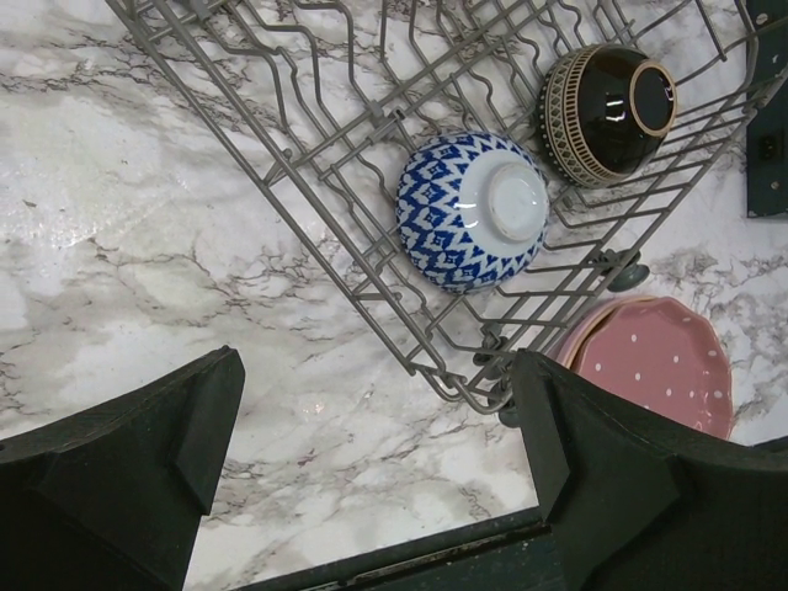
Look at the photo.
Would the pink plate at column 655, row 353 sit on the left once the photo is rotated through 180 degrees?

yes

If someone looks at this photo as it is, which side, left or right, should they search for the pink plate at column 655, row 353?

right

